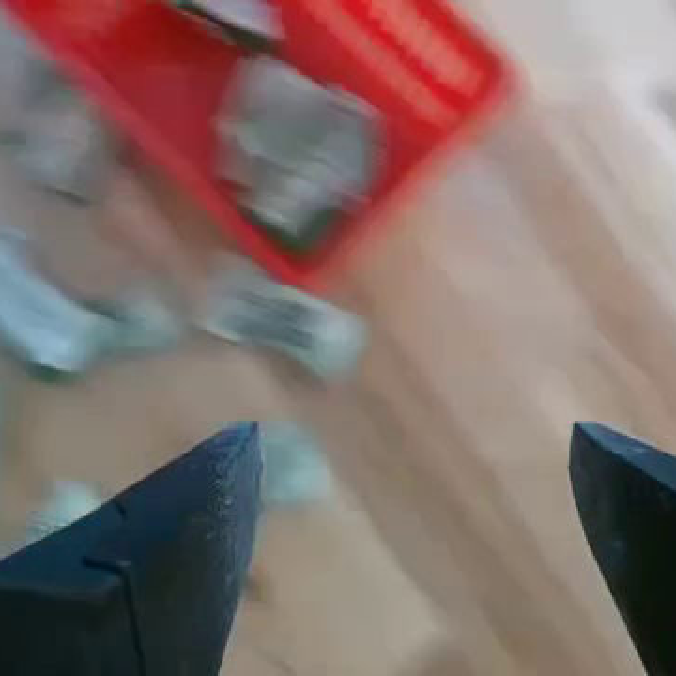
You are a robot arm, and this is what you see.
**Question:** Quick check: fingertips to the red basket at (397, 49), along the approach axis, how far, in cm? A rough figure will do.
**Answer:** Approximately 20 centimeters.

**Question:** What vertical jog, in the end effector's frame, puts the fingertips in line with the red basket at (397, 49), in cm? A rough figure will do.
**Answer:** 8 centimeters up.

